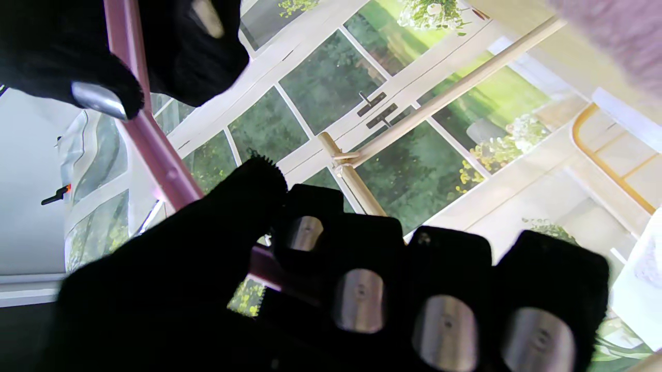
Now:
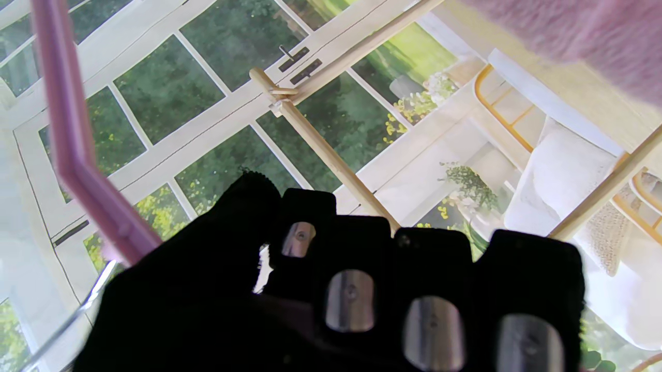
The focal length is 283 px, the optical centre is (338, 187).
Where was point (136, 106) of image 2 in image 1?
[241, 147]
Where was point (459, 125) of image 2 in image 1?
[550, 175]
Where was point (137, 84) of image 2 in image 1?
[243, 129]
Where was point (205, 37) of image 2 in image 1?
[297, 87]
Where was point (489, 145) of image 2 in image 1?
[590, 201]
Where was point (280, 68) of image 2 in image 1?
[358, 113]
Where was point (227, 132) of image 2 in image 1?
[307, 172]
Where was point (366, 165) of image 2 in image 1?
[435, 215]
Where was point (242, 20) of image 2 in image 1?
[329, 70]
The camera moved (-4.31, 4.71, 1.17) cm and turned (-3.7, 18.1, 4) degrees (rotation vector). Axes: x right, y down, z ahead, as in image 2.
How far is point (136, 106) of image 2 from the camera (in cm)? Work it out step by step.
Same point in image 1: (241, 147)
Lens distortion: small
With the camera's turn undone = (241, 147) rotated by (3.7, -18.1, -4) degrees = (118, 130)
Parallax in y = 130 - 106 = 24 px
Pixels from centre = 130 - 187 = -57 px
Depth = (focal length * move down - pixels from centre * move ahead) / parallax = (283 * 4.71 - (-57) * 1.17) / 24 = (1332.93 - (-66.69)) / 24 = 1399.62 / 24 = 58.3 cm
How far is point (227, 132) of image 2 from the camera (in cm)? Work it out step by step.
Same point in image 1: (307, 172)
Lens distortion: small
With the camera's turn undone = (307, 172) rotated by (3.7, -18.1, -4) degrees = (208, 157)
Parallax in y = 157 - 132 = 25 px
Pixels from centre = 157 - 187 = -30 px
Depth = (focal length * move down - pixels from centre * move ahead) / parallax = (283 * 4.71 - (-30) * 1.17) / 25 = (1332.93 - (-35.1)) / 25 = 1368.03 / 25 = 54.7 cm
